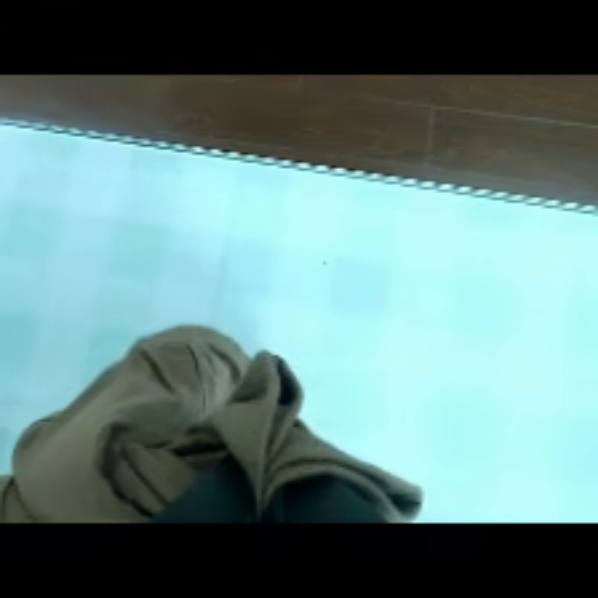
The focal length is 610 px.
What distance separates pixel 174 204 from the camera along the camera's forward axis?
46.5 centimetres

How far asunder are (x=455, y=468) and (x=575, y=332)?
0.129 metres

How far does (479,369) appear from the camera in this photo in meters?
0.425

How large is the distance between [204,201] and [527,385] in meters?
0.267

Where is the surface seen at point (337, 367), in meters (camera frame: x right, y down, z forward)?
(0.055, 0.024, 0.428)

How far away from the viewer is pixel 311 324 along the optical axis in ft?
1.434

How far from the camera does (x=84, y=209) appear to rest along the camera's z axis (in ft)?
1.530

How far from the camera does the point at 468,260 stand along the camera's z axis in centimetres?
44.3

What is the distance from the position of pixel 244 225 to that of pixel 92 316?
0.428 ft

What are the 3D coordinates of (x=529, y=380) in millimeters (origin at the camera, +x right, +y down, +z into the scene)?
(186, 33, 422)

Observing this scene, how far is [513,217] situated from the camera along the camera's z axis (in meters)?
0.447

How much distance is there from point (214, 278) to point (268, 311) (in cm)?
4.7

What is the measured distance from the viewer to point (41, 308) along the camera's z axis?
445 mm

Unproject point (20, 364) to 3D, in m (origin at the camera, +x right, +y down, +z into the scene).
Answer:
(-0.171, 0.023, 0.436)

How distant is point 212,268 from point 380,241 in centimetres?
12.5

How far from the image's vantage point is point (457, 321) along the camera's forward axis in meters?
0.434

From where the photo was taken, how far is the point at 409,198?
1.490 ft

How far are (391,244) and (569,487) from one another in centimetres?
20.3
